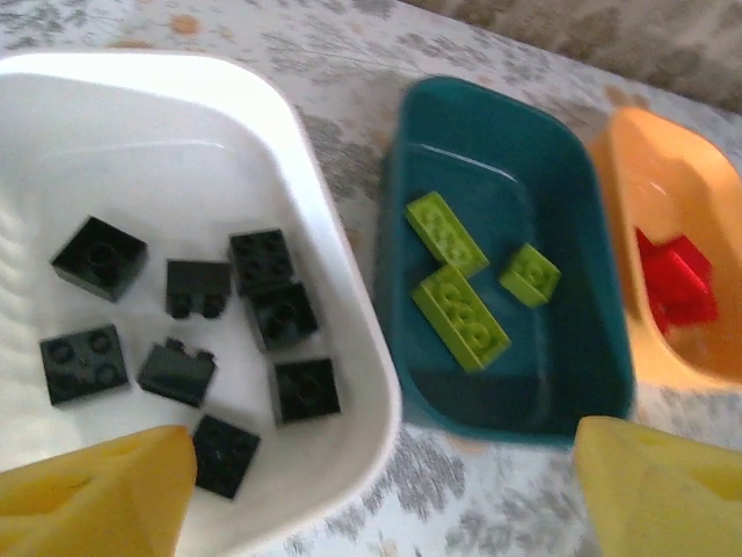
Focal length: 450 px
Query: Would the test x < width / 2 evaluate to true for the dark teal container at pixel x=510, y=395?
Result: no
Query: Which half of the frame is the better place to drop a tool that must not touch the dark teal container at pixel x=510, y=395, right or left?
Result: left
